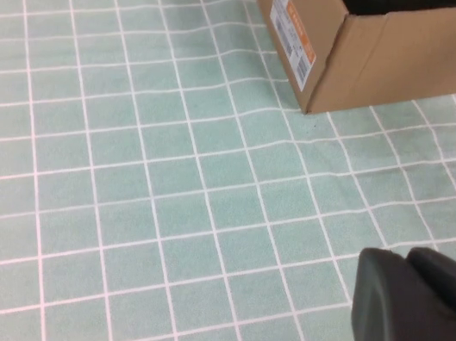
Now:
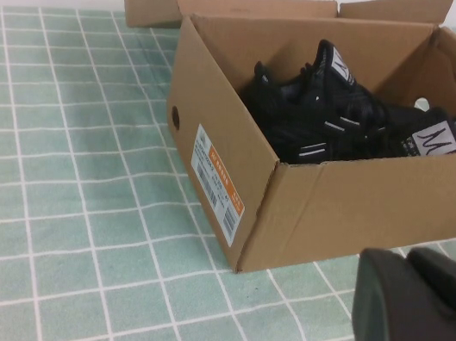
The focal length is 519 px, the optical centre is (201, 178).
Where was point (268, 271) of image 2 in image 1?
[327, 113]
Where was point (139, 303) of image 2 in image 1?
[218, 133]
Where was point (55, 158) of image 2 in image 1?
[146, 10]
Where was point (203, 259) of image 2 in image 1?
[272, 99]
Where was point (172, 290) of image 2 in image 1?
[245, 123]
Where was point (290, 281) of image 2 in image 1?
[346, 120]
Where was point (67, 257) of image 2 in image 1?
[161, 95]
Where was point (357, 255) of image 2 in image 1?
[412, 101]
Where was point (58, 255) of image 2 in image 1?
[153, 93]
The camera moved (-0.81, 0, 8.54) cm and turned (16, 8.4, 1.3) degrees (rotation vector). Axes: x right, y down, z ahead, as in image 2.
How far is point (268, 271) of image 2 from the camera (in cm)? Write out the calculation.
Same point in image 1: (327, 113)
Lens distortion: small
Corrected for the turn = (327, 113) rotated by (-16, -8.4, -1.3) degrees = (249, 257)
Parallax in x = 249 - 268 = -19 px
Pixels from centre = 249 - 201 = 48 px
Depth = (focal length · move right - pixels from centre · move ahead) / parallax = (519 · (-0.81) - 48 · 8.54) / (-19) = (-420.39 - 409.92) / (-19) = -830.31 / (-19) = 43.7 cm
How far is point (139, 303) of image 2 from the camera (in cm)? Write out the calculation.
Same point in image 1: (218, 133)
Lens distortion: small
Corrected for the turn = (218, 133) rotated by (-16, -8.4, -1.3) degrees = (141, 280)
Parallax in y = 280 - 303 = -23 px
Pixels from centre = 280 - 178 = 102 px
Depth = (focal length · move down - pixels from centre · move ahead) / parallax = (519 · 0 - 102 · 8.54) / (-23) = (0 - 871.08) / (-23) = -871.08 / (-23) = 37.9 cm
